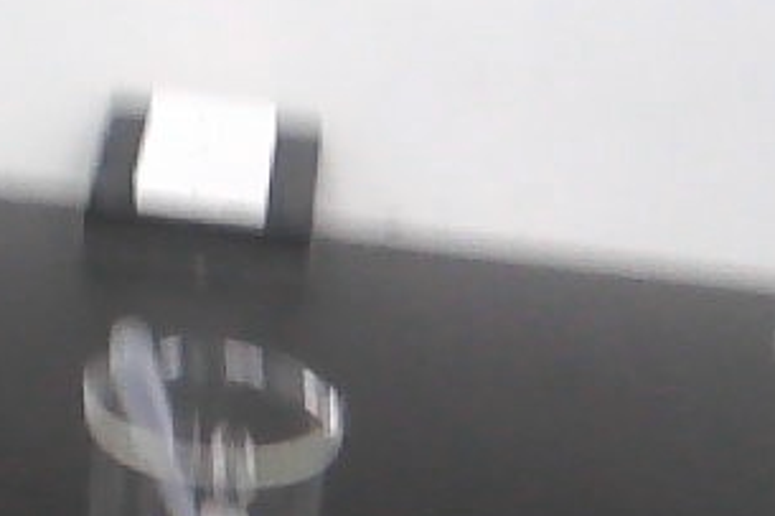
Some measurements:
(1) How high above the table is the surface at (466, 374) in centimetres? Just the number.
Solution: 0.0
